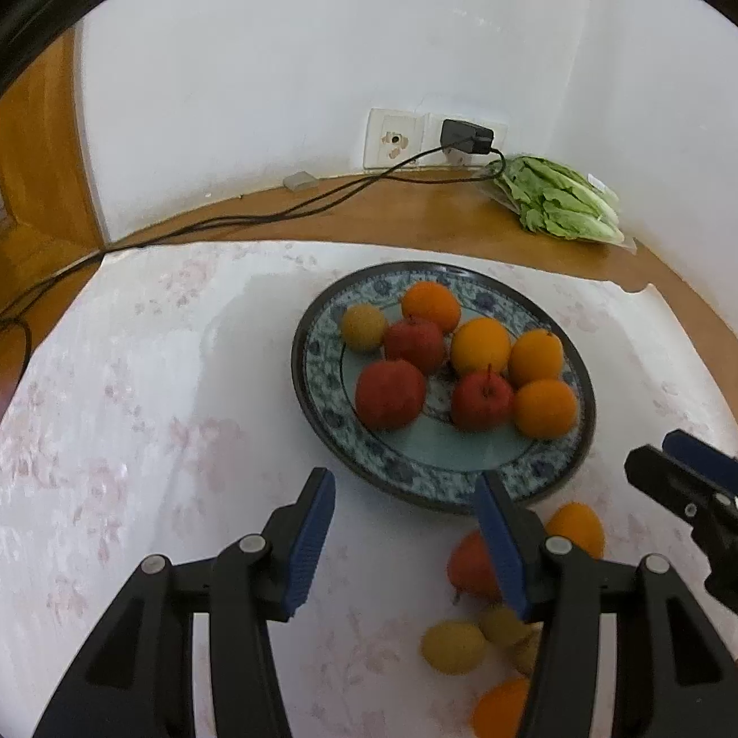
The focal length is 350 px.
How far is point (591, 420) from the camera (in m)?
0.176
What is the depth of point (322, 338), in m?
0.187
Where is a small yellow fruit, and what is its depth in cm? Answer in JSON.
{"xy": [363, 325], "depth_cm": 17.7}
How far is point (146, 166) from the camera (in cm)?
22.4
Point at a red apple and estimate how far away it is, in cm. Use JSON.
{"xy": [469, 569], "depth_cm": 11.2}
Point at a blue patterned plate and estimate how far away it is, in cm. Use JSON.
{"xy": [418, 470], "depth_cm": 15.5}
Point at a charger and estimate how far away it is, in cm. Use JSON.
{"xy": [465, 137], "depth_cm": 37.3}
